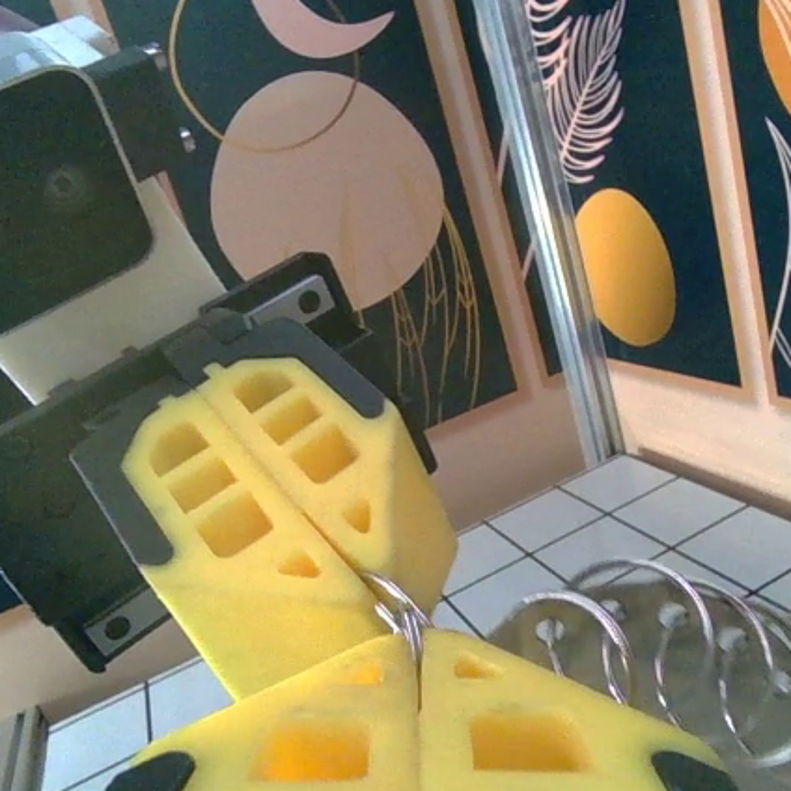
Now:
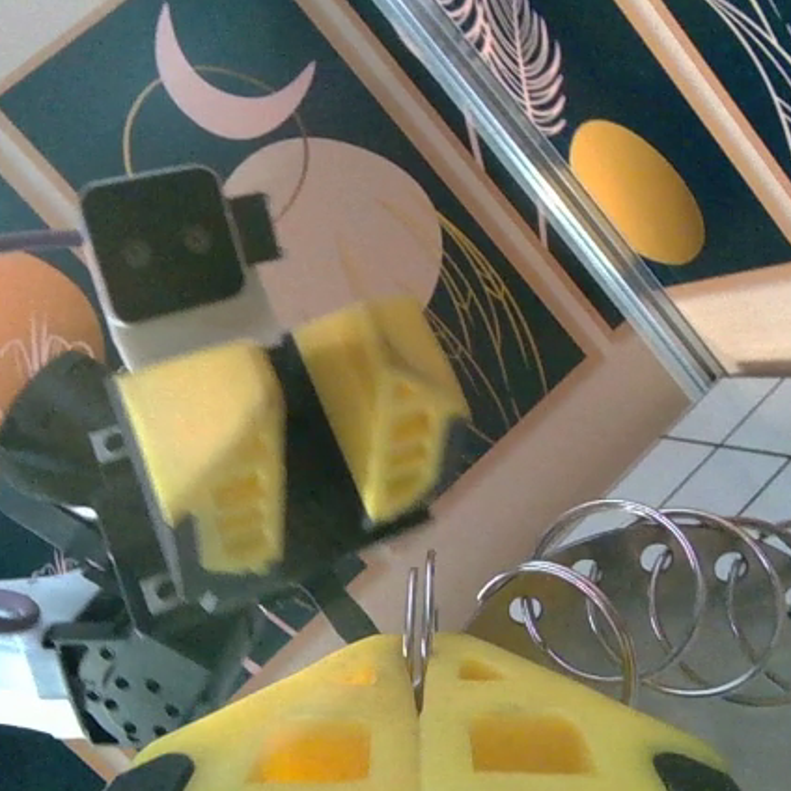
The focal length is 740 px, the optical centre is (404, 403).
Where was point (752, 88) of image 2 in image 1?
[775, 231]
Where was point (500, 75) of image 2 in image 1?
[553, 109]
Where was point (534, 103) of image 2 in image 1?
[572, 148]
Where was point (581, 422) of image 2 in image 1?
[489, 446]
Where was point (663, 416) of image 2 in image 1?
[560, 469]
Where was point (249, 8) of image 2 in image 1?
out of view
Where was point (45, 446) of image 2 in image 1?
moved
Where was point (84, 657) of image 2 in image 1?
moved
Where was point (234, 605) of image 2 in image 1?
moved
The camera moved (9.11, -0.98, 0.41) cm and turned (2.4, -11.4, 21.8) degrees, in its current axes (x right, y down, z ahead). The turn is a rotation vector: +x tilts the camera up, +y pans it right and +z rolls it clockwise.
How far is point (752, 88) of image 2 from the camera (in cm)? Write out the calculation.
In image 1: (775, 231)
Lens distortion: small
Without the rotation = (775, 231) rotated by (-2.4, 11.4, -21.8) degrees = (872, 77)
Disparity in x = 872 − 752 = 120 px
Pixels from centre = 872 − 404 = 468 px
Depth = (focal length × move right − pixels from centre × move ahead) / disparity = (740 × 9.11 − 468 × 0.41) / 120 = (6741.4 − 191.88) / 120 = 6549.52 / 120 = 54.6 cm
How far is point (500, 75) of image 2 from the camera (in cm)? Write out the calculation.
In image 1: (553, 109)
Lens distortion: small
Without the rotation = (553, 109) rotated by (-2.4, 11.4, -21.8) degrees = (586, 68)
Disparity in x = 586 − 500 = 86 px
Pixels from centre = 586 − 404 = 182 px
Depth = (focal length × move right − pixels from centre × move ahead) / disparity = (740 × 9.11 − 182 × 0.41) / 86 = (6741.4 − 74.62) / 86 = 6666.78 / 86 = 77.5 cm
